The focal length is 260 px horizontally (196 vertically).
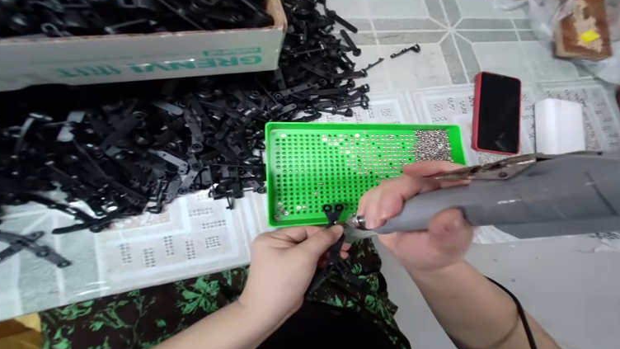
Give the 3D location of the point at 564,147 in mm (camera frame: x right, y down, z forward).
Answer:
(373, -51, 331)

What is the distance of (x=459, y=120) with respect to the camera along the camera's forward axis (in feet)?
1.139

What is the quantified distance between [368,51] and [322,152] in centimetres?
20.8

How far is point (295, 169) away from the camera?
1.009ft

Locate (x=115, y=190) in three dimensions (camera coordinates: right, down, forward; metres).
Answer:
(-0.188, 0.018, 0.280)

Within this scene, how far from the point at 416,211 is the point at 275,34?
17.2 centimetres

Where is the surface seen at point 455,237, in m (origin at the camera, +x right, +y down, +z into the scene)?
(0.078, 0.044, 0.133)

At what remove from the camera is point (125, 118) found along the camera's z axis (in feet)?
0.751

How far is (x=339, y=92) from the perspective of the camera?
0.308 m

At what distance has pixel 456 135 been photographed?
1.019 feet

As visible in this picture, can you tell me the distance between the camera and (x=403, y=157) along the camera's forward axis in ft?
1.058

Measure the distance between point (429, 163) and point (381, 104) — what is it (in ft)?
0.706

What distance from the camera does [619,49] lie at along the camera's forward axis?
0.344 m

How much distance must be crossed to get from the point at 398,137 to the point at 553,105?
0.262 metres

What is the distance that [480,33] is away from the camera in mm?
361

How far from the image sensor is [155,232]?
302 mm

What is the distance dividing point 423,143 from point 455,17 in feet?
0.961

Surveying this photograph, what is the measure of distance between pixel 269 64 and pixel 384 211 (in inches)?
6.70
